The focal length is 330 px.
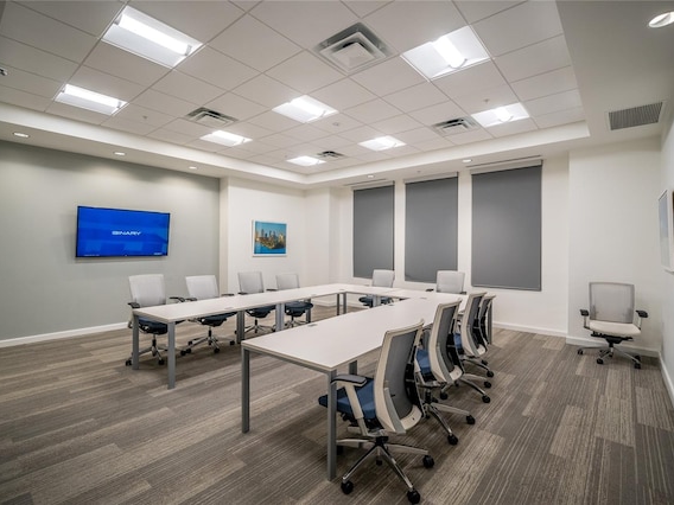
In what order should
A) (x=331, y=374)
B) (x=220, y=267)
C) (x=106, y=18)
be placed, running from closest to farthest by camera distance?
1. (x=331, y=374)
2. (x=106, y=18)
3. (x=220, y=267)

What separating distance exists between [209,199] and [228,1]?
16.7 ft

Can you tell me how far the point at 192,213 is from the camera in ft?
22.0

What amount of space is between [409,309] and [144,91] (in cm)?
380

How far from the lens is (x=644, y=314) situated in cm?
397

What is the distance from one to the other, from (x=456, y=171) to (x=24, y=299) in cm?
732

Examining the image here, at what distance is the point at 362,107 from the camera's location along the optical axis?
156 inches

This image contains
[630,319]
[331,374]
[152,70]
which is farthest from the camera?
[630,319]

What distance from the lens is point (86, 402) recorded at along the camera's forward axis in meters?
3.06

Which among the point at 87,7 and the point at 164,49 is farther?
the point at 164,49

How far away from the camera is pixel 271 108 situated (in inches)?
158

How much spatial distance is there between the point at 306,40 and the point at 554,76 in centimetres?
242

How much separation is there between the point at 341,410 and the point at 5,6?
3.57m

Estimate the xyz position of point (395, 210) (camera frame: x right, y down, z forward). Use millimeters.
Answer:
(1304, -936, 7339)

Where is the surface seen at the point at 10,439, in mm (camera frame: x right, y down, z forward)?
(-2441, 1395, 2480)

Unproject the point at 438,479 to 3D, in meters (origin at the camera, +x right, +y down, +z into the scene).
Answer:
(0.63, 1.40, 2.04)

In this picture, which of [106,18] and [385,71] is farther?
[385,71]

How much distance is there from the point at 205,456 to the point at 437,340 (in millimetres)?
1856

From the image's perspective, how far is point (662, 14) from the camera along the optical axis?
81.9 inches

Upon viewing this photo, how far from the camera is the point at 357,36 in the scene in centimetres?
264

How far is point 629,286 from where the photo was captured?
4353 mm

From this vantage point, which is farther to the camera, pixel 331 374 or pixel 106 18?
pixel 106 18

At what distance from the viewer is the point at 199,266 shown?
6.80 m
